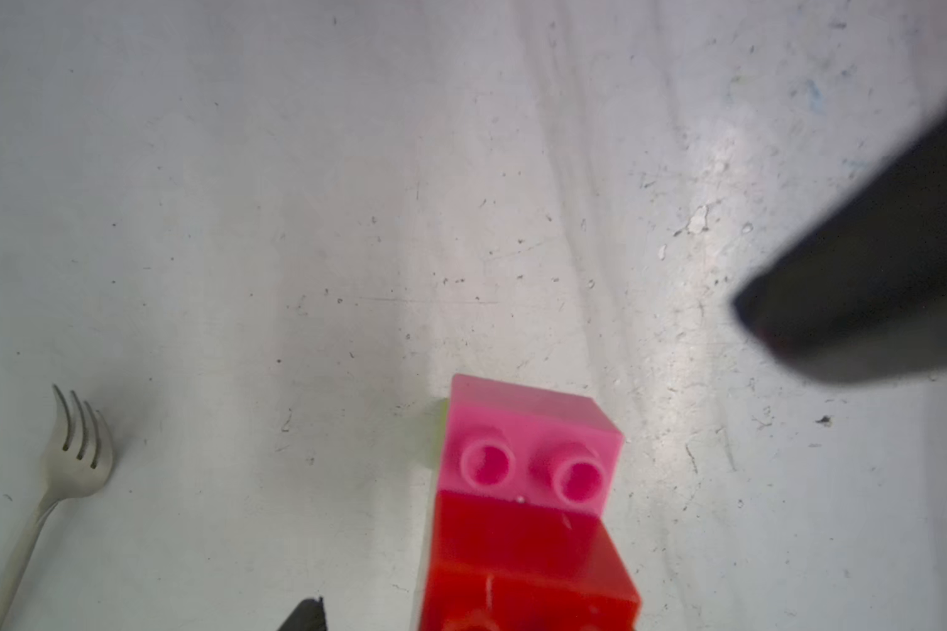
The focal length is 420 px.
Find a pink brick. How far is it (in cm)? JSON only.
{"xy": [531, 446], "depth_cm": 7.1}
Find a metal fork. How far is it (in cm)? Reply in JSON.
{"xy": [79, 454], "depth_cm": 17.0}
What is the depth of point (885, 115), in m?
0.140
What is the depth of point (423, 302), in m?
0.156
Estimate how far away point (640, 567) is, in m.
0.188
